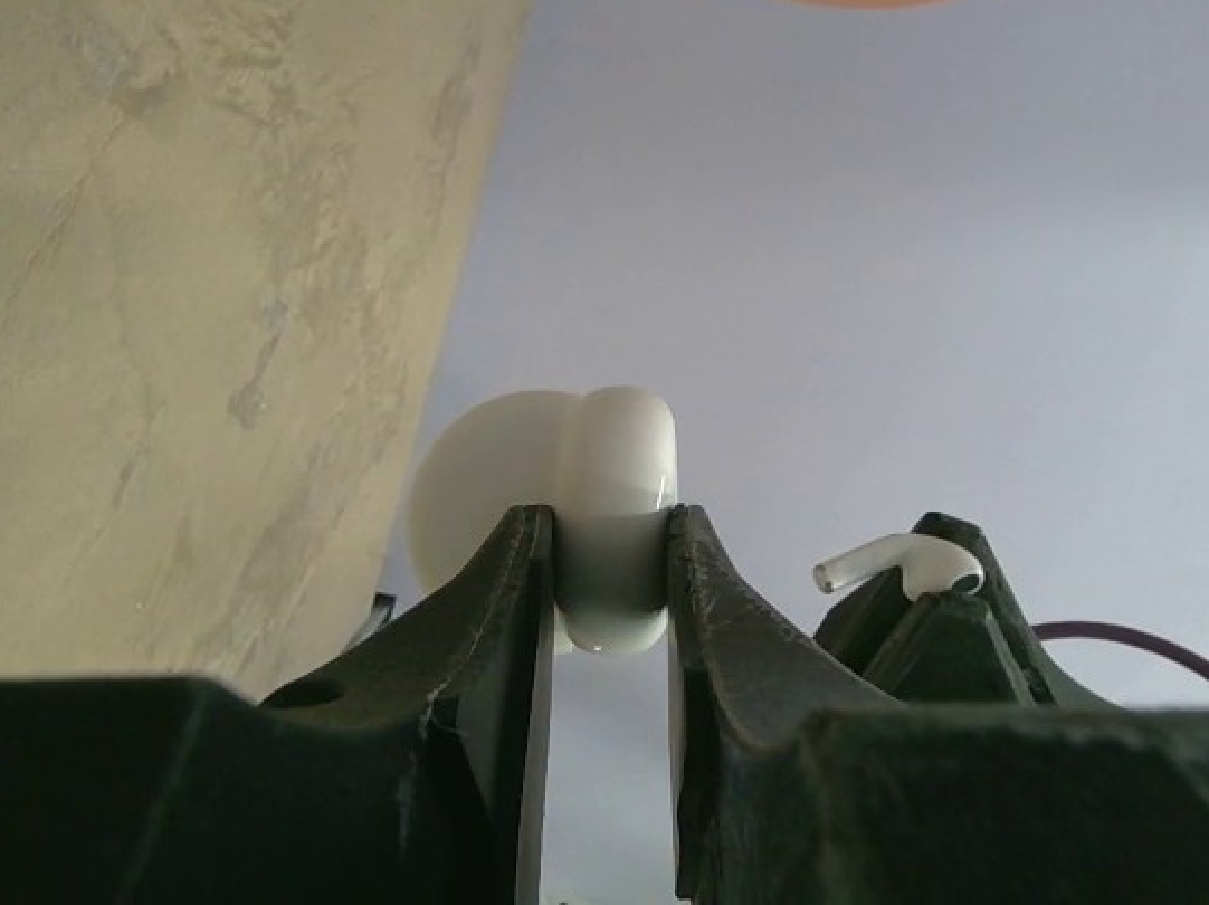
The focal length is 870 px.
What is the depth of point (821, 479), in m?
0.774
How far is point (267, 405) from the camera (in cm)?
37.9
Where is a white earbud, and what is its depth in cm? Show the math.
Pixel: (933, 564)
Edges: (816, 567), (979, 567)
Apparent size = 979 − 816 = 163 px
Actual size ≈ 3.2 cm
Distance from the camera = focal length × actual size ÷ apparent size = 870 × 3.2 ÷ 163 = 17.1 cm
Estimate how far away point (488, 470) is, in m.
0.163
